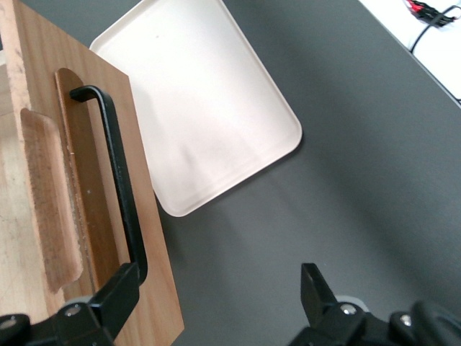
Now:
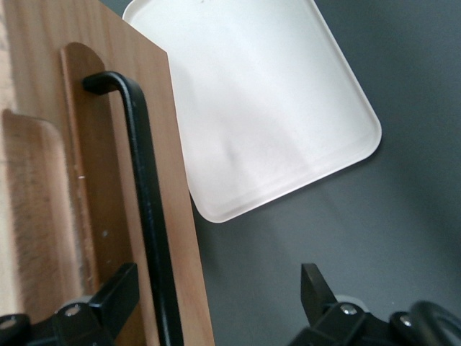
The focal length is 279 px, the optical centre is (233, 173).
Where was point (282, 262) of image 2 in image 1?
[236, 244]
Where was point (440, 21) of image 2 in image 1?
[333, 47]
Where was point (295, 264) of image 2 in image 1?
[247, 244]
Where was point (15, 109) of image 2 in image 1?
[30, 108]
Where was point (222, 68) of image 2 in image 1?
[176, 89]
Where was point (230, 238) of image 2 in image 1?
[192, 229]
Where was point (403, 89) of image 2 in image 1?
[314, 96]
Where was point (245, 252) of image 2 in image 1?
[206, 240]
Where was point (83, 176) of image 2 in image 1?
[73, 153]
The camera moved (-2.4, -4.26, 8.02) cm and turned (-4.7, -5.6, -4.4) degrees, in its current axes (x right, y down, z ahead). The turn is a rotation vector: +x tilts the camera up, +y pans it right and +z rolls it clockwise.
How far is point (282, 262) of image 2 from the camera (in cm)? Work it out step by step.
In image 1: (236, 244)
Lens distortion: small
With the camera's turn undone = (236, 244) rotated by (4.7, 5.6, 4.4) degrees = (259, 221)
Shift in y = 221 - 262 = -41 px
Pixels from centre = 221 - 173 = 48 px
Depth = (focal length * move down - pixels from centre * move ahead) / shift = (279 * (-4.26) - 48 * 8.02) / (-41) = (-1188.54 - 384.96) / (-41) = -1573.5 / (-41) = 38.4 cm
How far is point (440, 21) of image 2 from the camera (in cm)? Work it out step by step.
In image 1: (333, 47)
Lens distortion: small
With the camera's turn undone = (333, 47) rotated by (4.7, 5.6, 4.4) degrees = (381, 22)
Shift in x = 381 - 440 = -59 px
Pixels from centre = 381 - 233 = 148 px
Depth = (focal length * move right - pixels from centre * move ahead) / shift = (279 * (-2.4) - 148 * 8.02) / (-59) = (-669.6 - 1186.96) / (-59) = -1856.56 / (-59) = 31.5 cm
